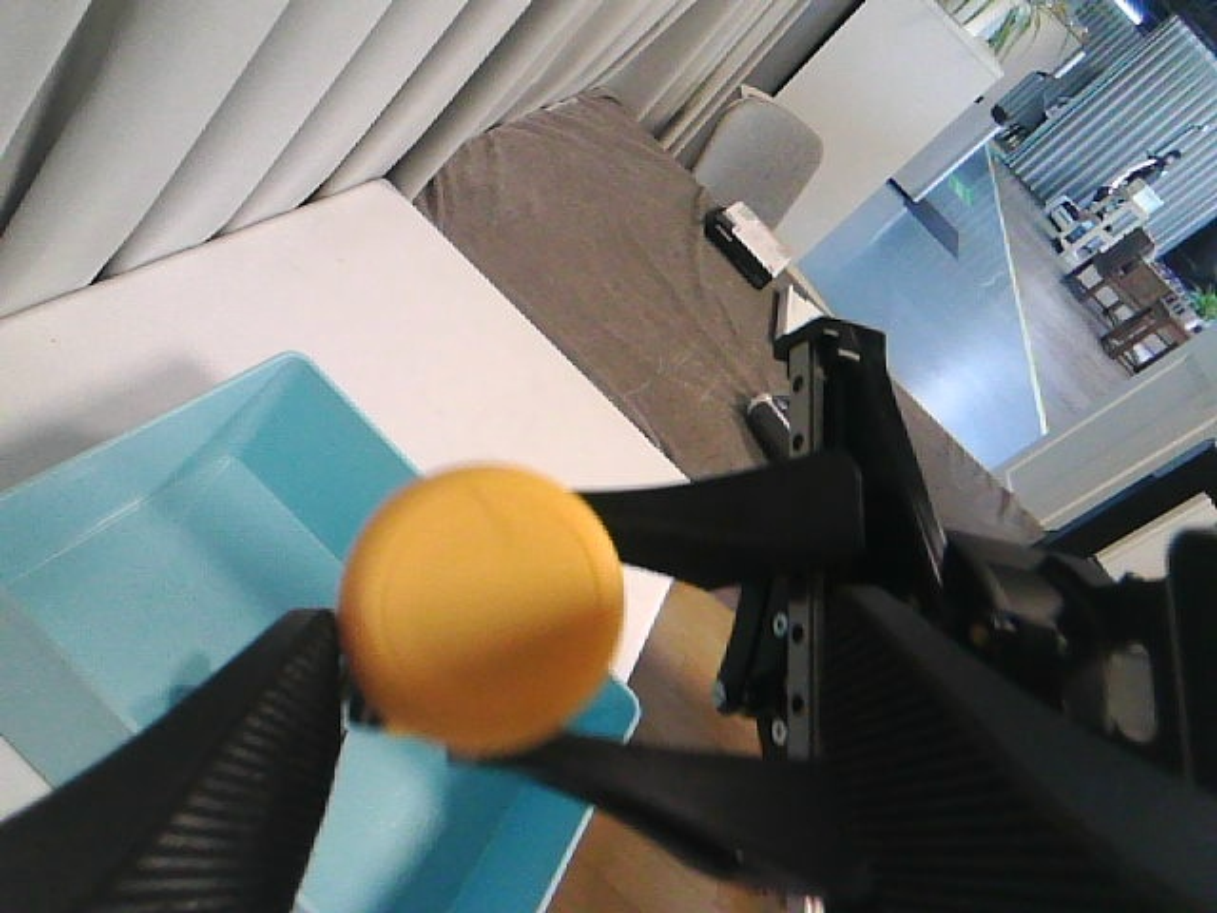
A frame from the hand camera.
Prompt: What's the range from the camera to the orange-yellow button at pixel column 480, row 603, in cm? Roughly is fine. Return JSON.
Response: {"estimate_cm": 12}

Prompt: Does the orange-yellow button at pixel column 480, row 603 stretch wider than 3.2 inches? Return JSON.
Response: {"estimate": false}

